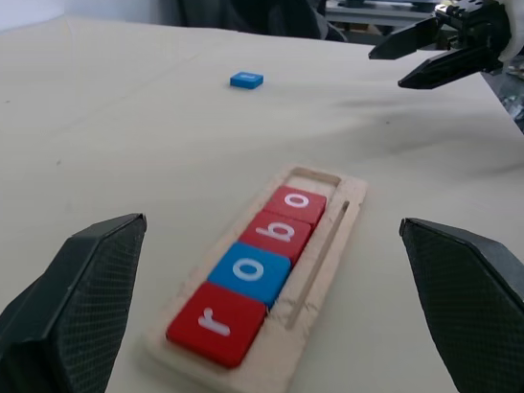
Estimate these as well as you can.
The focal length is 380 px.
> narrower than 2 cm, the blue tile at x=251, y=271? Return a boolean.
false
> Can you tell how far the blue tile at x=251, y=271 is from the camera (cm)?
~16.8 cm
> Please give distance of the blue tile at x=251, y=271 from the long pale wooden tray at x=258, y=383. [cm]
~5.0 cm
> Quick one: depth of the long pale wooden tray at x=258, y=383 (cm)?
~12.9 cm
